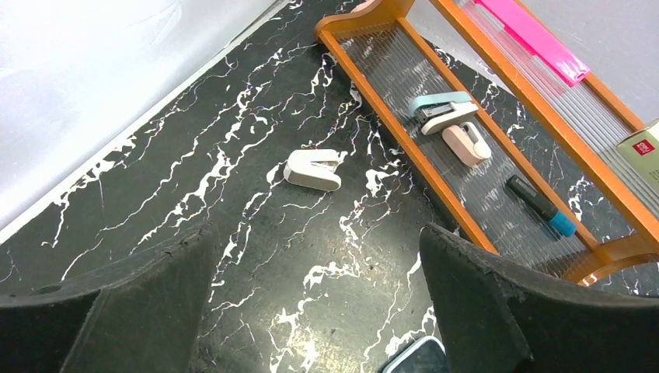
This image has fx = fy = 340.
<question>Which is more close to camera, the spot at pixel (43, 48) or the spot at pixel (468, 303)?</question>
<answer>the spot at pixel (468, 303)</answer>
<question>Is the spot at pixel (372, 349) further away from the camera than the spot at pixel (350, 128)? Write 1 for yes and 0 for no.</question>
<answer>0</answer>
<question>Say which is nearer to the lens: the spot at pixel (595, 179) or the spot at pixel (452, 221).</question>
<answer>the spot at pixel (595, 179)</answer>
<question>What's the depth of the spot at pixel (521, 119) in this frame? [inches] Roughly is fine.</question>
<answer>23in</answer>
